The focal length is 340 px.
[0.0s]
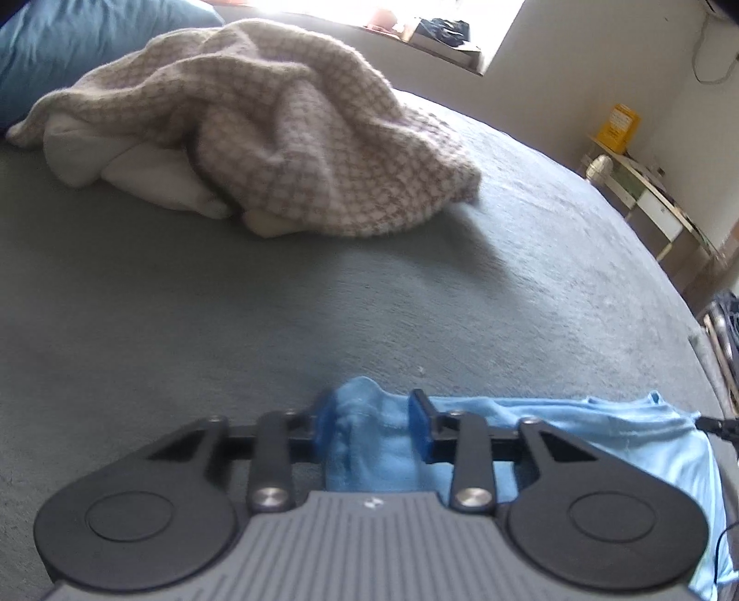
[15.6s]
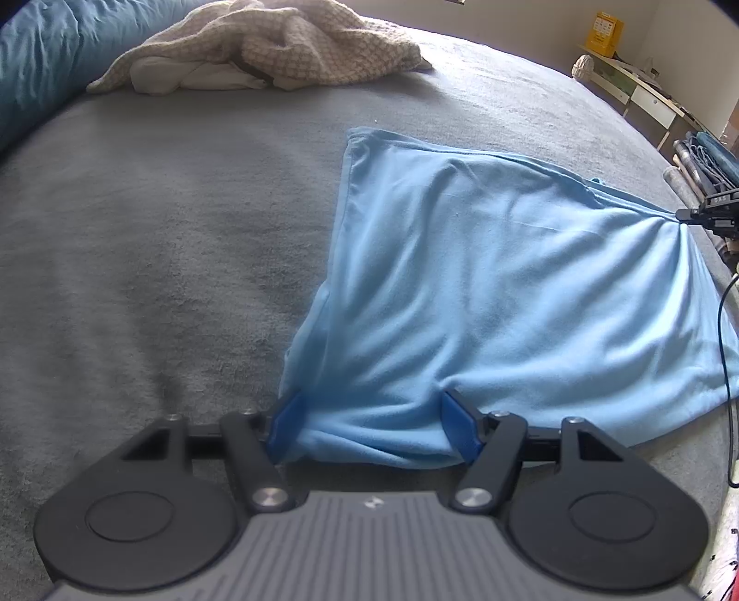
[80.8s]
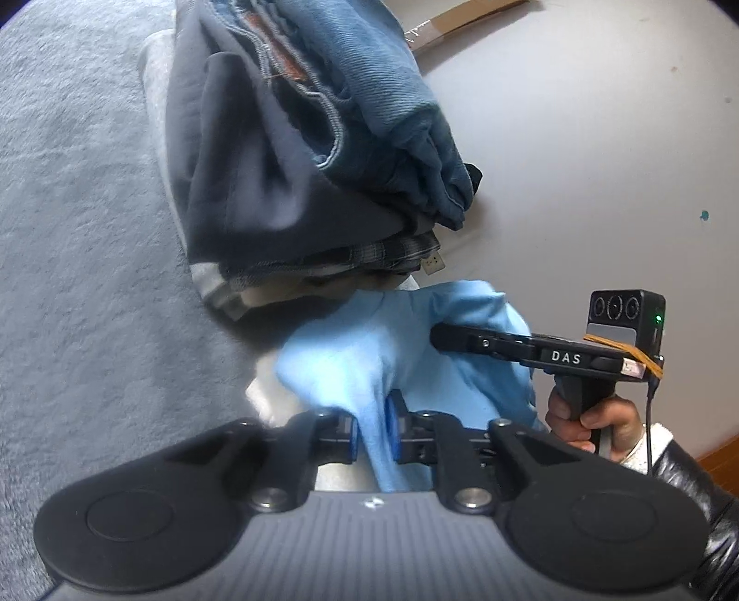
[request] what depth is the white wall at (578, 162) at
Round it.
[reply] about 106 centimeters
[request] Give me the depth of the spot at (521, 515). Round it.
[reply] about 5 centimeters
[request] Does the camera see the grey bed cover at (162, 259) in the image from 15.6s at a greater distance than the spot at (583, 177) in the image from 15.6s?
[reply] no
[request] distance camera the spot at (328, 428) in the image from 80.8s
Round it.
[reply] about 10 centimeters
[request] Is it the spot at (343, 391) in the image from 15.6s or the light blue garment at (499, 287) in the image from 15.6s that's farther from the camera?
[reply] the light blue garment at (499, 287) in the image from 15.6s
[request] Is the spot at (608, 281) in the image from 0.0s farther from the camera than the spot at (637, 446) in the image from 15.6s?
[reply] yes
